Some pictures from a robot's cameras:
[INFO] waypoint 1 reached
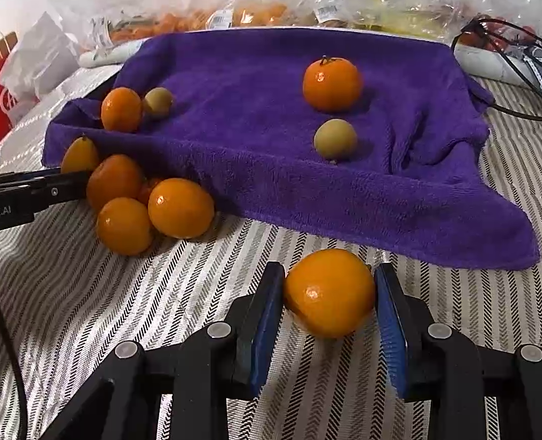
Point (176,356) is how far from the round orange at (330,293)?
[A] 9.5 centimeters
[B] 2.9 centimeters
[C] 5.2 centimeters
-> C
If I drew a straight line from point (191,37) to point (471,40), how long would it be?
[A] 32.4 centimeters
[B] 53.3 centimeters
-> A
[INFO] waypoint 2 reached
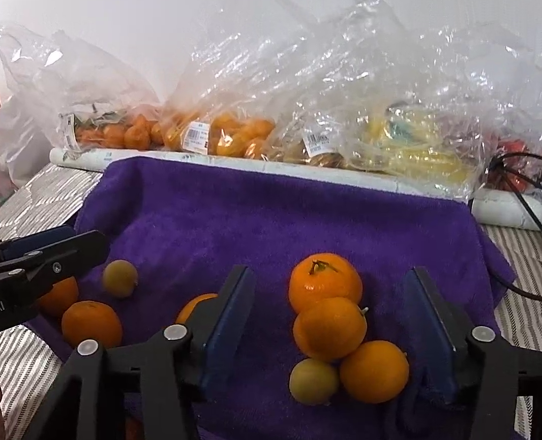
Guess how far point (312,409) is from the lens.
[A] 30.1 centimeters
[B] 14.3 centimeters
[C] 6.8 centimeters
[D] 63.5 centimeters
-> B
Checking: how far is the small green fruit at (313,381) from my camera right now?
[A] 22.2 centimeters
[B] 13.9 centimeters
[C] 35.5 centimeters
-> B
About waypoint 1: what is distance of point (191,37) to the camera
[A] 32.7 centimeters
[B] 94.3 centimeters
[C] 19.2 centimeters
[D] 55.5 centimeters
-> A
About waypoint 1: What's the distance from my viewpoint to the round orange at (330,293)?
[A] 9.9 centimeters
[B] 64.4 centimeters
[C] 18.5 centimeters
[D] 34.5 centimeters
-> A
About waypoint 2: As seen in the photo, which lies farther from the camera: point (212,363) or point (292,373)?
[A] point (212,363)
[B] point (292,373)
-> B
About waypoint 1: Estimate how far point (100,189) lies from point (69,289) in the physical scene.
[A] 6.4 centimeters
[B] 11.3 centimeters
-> A
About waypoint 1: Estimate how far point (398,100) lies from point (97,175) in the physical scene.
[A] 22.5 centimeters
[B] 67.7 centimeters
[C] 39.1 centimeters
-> A
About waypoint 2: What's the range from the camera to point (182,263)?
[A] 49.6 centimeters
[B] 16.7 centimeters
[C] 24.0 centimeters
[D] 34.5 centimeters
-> C
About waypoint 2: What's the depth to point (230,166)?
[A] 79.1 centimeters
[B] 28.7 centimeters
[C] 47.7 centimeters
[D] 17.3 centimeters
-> B
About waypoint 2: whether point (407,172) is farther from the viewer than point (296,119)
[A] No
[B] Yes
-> A
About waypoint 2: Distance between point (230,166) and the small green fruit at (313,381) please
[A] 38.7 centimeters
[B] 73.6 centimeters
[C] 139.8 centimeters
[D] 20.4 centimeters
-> D
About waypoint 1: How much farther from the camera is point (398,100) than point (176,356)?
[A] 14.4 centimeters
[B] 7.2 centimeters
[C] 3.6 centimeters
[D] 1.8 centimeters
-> A
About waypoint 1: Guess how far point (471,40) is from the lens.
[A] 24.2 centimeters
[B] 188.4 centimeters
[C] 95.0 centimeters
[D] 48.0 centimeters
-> A
